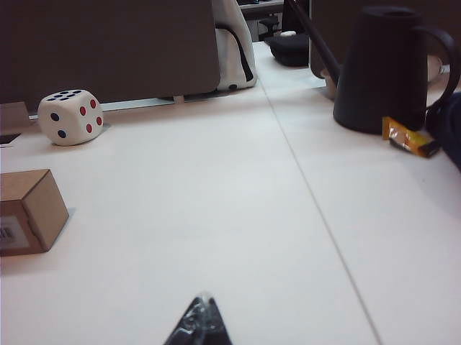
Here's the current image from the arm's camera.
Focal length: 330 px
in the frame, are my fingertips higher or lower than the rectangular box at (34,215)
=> lower
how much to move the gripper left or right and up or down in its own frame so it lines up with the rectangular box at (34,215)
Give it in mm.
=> left: 198, down: 130
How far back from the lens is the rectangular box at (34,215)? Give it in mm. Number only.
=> 333
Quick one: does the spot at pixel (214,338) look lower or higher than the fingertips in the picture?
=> lower
